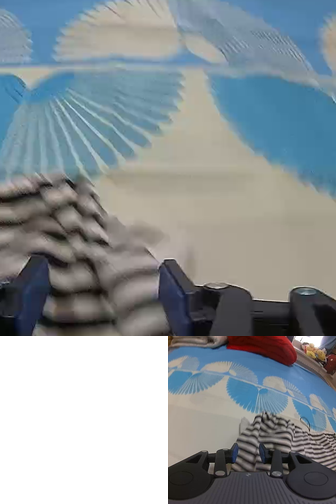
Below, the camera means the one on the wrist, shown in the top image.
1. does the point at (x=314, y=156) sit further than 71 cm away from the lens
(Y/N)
N
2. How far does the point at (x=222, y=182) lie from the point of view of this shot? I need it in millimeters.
The distance from the camera to the point at (x=222, y=182) is 294 mm.
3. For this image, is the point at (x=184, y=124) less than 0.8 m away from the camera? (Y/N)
Y
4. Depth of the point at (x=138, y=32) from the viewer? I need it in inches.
Measured from the camera, the point at (x=138, y=32) is 16.5 in away.
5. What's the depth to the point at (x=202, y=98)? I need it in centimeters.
The z-distance from the camera to the point at (x=202, y=98) is 35.3 cm.
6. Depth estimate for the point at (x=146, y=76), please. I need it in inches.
Seen from the camera, the point at (x=146, y=76) lies at a depth of 14.5 in.
